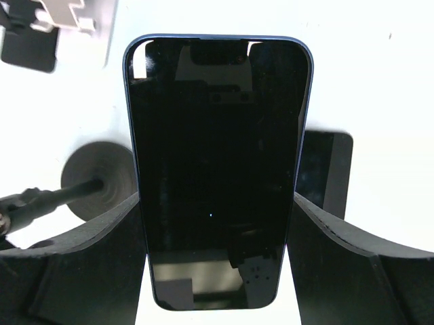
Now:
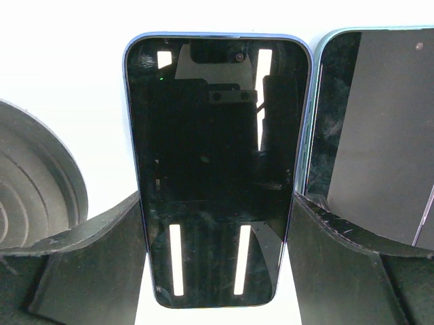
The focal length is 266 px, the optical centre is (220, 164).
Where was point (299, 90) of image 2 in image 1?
moved
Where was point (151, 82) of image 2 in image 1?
moved
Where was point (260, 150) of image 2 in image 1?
moved
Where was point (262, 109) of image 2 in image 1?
moved
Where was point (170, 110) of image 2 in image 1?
moved
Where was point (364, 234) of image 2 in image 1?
on the gripper
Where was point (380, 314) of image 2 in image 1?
on the gripper
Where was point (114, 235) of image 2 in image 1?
on the gripper
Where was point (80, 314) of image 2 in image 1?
on the gripper
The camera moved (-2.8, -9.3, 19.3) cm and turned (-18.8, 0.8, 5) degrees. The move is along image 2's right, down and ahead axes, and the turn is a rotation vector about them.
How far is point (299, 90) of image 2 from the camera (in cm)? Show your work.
Same point in image 1: it moved, so can't triangulate
Estimated depth ≈ 11.4 cm
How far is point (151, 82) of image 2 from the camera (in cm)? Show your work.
Same point in image 1: it moved, so can't triangulate
Estimated depth ≈ 10.8 cm
